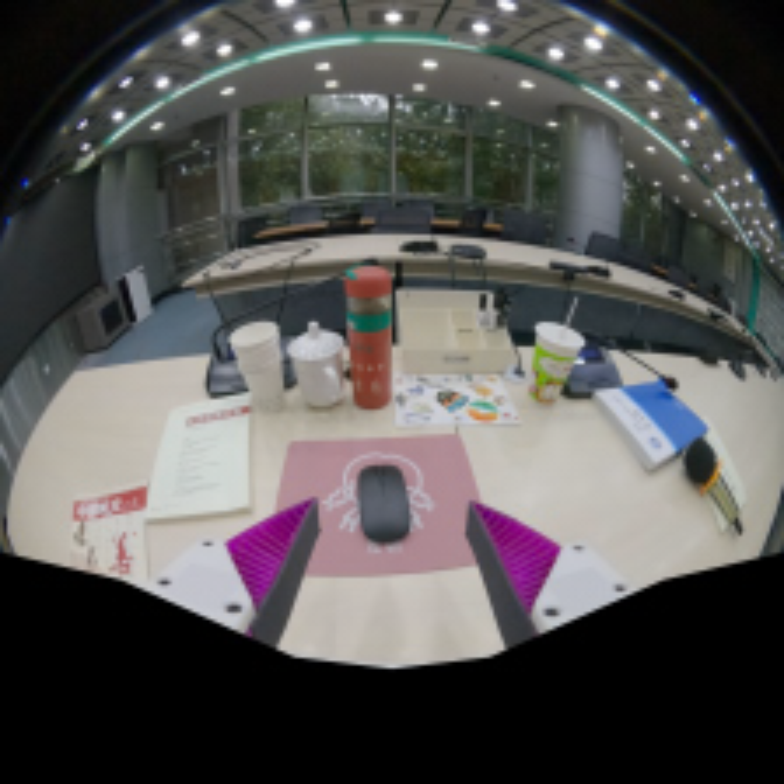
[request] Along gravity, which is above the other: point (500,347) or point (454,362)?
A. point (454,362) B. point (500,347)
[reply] B
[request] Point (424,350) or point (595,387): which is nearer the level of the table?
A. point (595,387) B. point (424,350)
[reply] A
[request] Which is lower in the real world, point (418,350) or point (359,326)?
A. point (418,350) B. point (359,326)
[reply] A
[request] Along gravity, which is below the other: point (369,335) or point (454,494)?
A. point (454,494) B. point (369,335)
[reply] A
